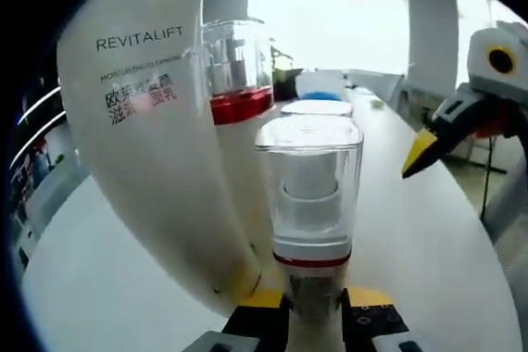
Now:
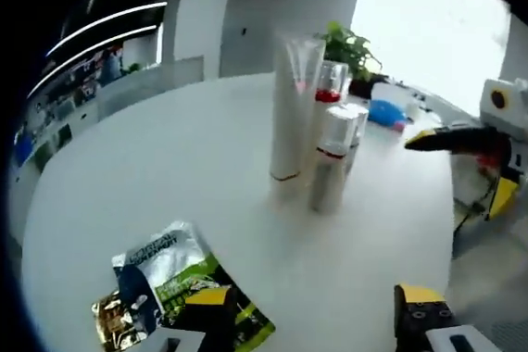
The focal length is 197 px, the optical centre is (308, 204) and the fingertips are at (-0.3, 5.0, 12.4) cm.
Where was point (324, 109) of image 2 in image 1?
[252, 141]
